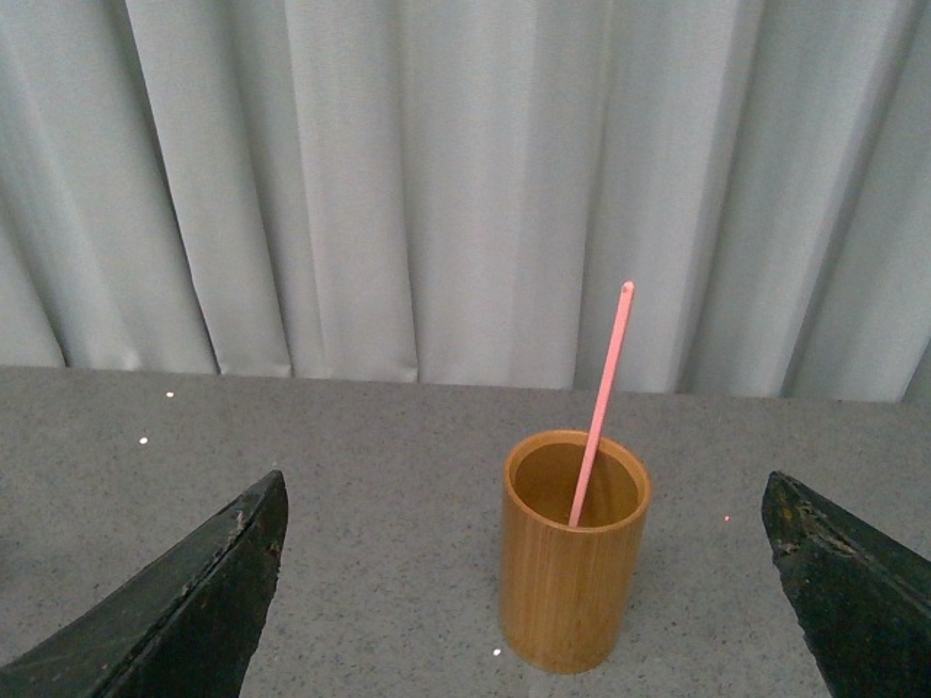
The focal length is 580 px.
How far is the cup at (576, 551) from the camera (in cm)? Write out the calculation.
Real size ≈ 7.5 cm
Endpoints: (502, 549), (636, 554)
Size in the image = √((636 − 502)² + (554 − 549)²) = 134 px
Distance = focal length × real size ÷ size in the image = 580 × 7.5 ÷ 134 = 32.5 cm
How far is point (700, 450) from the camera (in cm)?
54.0
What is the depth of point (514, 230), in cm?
53.9
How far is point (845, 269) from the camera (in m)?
0.605
